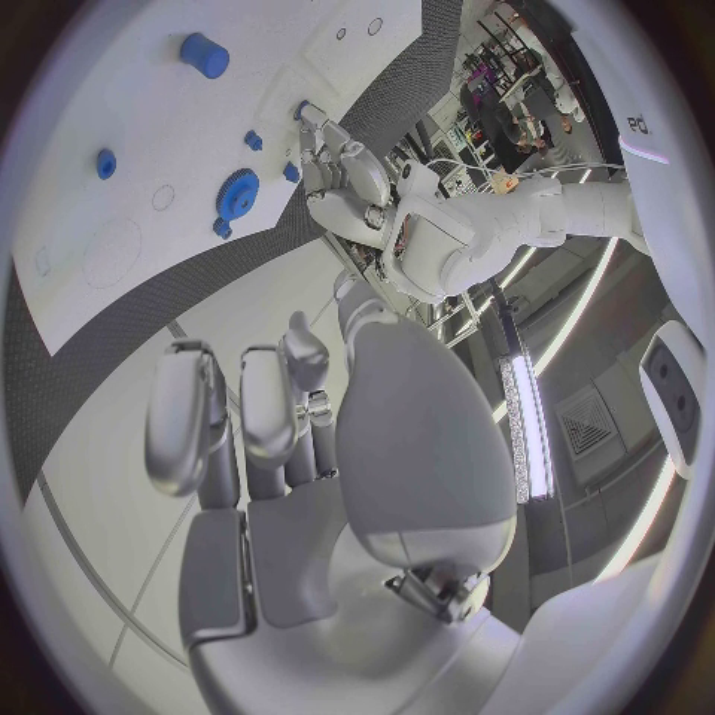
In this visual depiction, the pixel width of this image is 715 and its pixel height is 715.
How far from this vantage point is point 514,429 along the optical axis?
0.437 meters

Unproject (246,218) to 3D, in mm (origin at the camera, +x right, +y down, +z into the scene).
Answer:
(-161, -173, 260)

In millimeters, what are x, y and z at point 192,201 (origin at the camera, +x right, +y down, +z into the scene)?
(-167, -132, 150)

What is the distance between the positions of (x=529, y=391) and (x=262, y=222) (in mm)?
735

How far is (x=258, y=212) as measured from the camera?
0.275m

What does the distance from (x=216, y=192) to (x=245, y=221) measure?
3.71 inches

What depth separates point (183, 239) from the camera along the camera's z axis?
0.573ft

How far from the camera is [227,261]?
0.998ft

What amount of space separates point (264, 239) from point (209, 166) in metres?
0.241

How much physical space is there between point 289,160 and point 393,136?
39.1 cm

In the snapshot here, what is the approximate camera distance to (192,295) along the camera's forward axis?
0.274m

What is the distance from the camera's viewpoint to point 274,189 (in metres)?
0.266

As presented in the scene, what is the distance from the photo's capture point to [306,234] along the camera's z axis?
57.7cm

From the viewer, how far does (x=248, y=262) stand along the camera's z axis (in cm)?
38.5

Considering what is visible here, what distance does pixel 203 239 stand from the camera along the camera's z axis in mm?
208

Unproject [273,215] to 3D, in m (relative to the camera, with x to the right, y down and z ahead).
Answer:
(-0.142, -0.211, 0.323)
